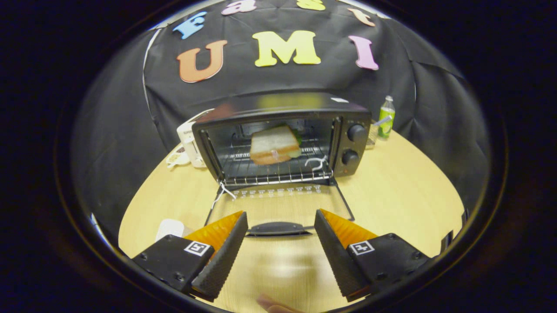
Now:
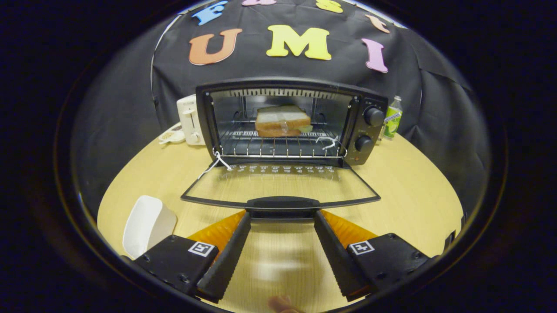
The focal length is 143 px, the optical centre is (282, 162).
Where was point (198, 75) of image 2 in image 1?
[193, 93]
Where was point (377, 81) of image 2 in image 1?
[369, 79]
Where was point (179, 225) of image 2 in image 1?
hidden
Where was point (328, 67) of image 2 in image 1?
[318, 71]
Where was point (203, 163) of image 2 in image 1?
[210, 185]
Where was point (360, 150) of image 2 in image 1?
[347, 164]
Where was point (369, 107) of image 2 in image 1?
[351, 125]
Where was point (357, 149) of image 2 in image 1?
[344, 164]
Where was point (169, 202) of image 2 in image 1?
[188, 222]
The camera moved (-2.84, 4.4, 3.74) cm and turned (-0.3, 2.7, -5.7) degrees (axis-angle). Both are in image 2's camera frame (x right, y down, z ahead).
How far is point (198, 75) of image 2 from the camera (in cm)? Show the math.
Same point in image 1: (193, 93)
Lens distortion: too large to triangulate
Depth by eye ≈ 54.0 cm
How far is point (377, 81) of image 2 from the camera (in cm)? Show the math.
Same point in image 1: (369, 79)
Lens distortion: too large to triangulate
Depth by eye ≈ 59.6 cm
